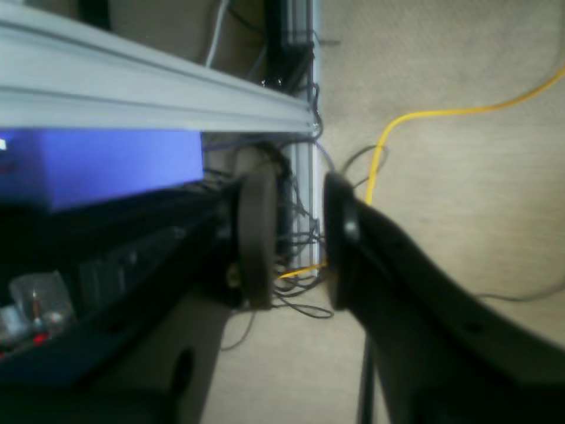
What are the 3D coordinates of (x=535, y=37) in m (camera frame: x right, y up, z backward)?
(0.340, 0.235, -0.414)

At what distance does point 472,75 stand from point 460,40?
1.99 inches

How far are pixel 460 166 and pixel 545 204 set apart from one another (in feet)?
0.420

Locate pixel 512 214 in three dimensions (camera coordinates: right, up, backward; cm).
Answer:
(34.4, -0.4, -46.3)

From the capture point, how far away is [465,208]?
19.00 inches

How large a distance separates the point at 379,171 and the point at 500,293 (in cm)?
26.9

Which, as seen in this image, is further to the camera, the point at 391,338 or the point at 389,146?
the point at 389,146

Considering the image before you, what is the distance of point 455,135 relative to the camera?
46.9 cm

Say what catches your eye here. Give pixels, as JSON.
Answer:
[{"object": "pale frame rail", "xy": [96, 88]}, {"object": "yellow cable", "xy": [448, 112]}]

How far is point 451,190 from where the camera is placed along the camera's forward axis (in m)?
0.484

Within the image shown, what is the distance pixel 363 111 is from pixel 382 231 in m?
0.465

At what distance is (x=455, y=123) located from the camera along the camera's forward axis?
1.529ft

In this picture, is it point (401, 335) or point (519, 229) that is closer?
point (401, 335)

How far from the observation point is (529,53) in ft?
1.378

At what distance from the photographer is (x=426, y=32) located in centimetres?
45.6

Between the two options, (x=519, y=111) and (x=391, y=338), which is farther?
(x=519, y=111)

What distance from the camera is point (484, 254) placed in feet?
1.591

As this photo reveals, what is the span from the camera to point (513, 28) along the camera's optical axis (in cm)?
42.0
